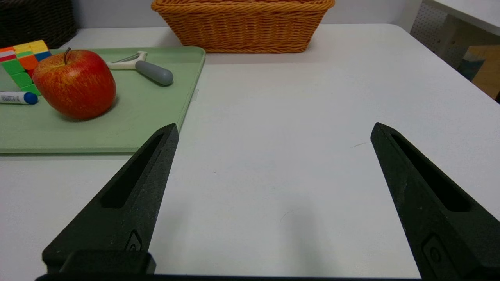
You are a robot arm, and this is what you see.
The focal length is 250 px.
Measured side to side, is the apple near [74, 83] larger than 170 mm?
No.

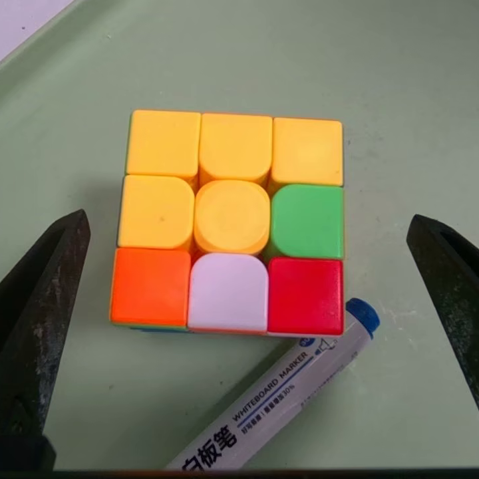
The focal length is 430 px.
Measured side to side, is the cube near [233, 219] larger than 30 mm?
No.

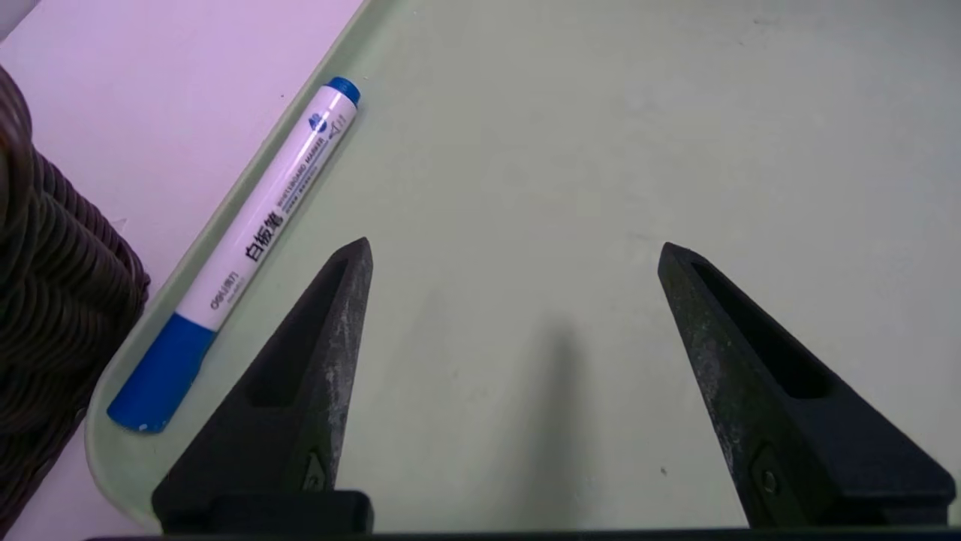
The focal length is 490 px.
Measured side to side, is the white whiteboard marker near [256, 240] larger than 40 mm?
No.

